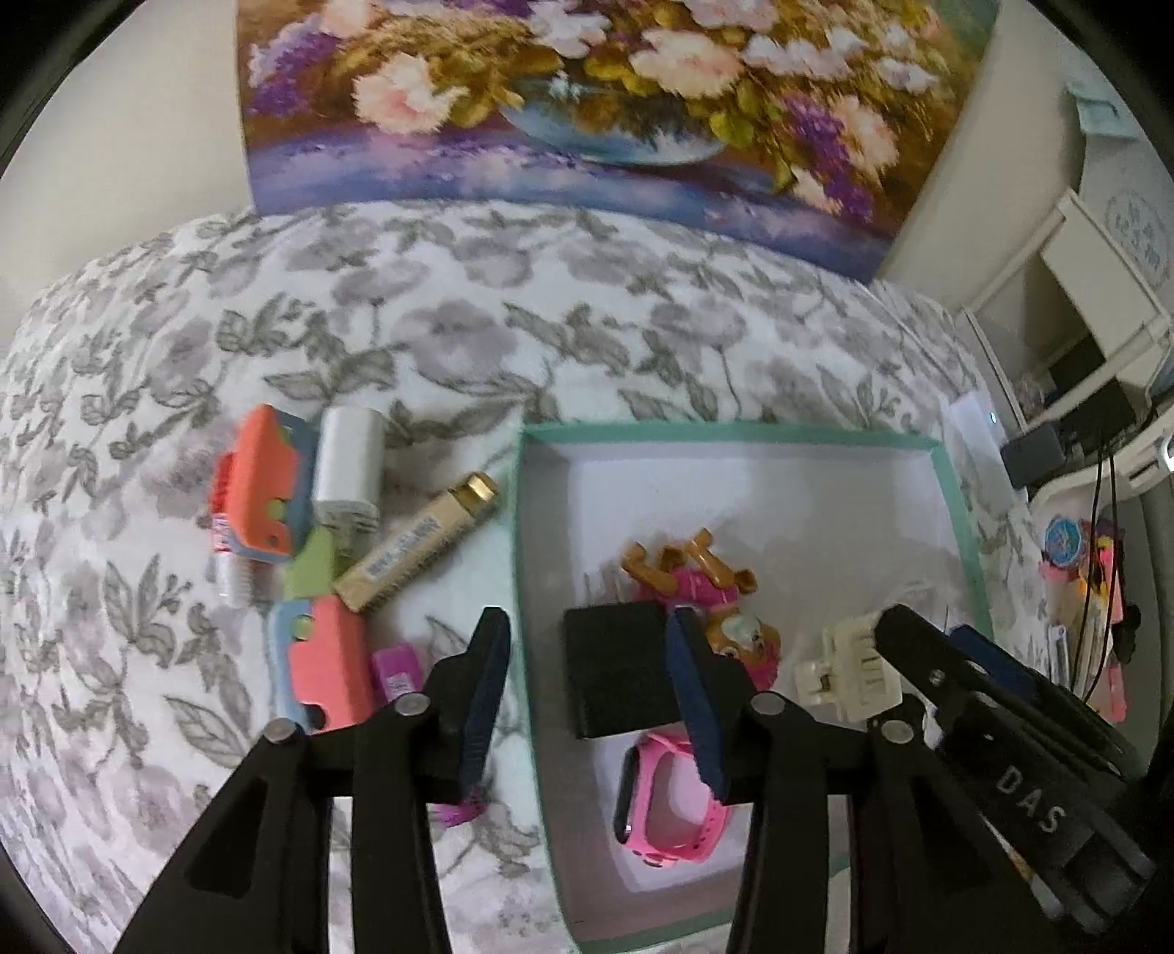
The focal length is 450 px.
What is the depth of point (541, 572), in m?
0.198
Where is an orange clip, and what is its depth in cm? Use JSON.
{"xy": [257, 485], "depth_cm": 16.1}
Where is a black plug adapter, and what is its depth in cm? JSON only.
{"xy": [617, 672], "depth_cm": 16.0}
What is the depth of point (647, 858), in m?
0.142
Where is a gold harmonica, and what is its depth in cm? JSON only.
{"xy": [419, 544], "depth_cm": 17.7}
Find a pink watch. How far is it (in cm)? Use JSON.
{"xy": [672, 815], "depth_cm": 16.6}
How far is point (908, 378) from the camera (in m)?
0.312
